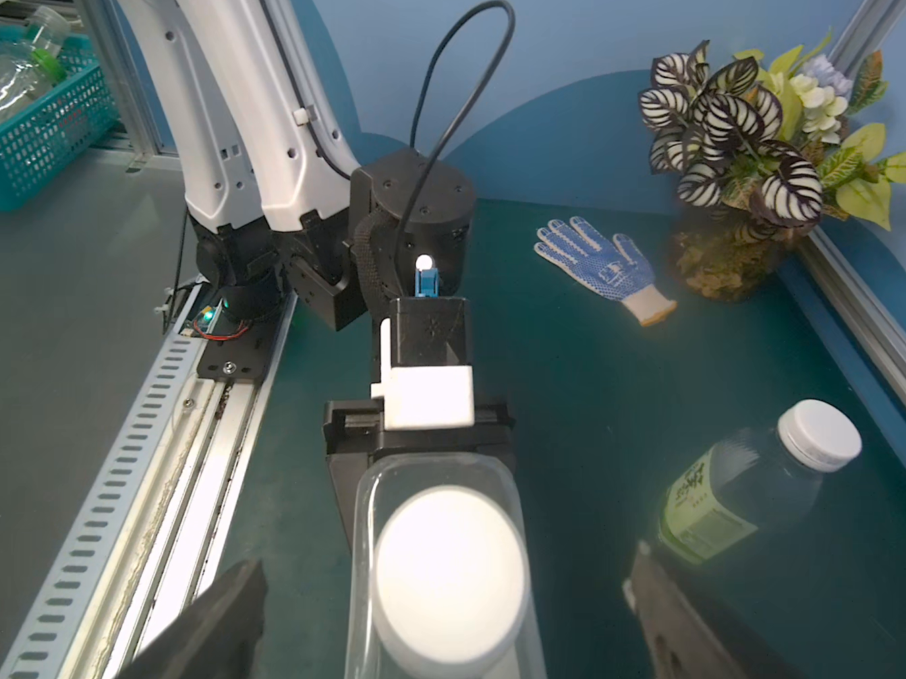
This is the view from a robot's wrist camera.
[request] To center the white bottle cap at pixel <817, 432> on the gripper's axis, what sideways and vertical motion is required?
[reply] right by 236 mm, down by 100 mm
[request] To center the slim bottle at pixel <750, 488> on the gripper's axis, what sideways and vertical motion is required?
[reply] right by 214 mm, down by 153 mm
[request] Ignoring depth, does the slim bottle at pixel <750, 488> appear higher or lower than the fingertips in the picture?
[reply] higher
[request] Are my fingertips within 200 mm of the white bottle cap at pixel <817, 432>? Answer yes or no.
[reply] no
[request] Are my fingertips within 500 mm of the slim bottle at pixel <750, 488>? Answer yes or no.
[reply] yes
